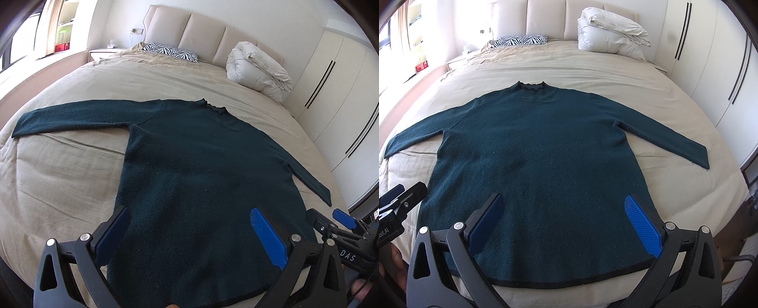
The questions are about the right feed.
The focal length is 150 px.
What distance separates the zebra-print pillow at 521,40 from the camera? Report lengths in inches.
Estimated at 46.6 inches.

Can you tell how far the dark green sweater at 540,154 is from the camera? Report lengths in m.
0.287 meters from the camera.

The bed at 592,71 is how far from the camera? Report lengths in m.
That's 0.664 meters.

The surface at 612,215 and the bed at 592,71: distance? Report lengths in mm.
688 millimeters

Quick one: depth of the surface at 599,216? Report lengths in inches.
Looks like 8.7 inches.

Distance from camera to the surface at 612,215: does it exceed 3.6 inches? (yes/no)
Yes.

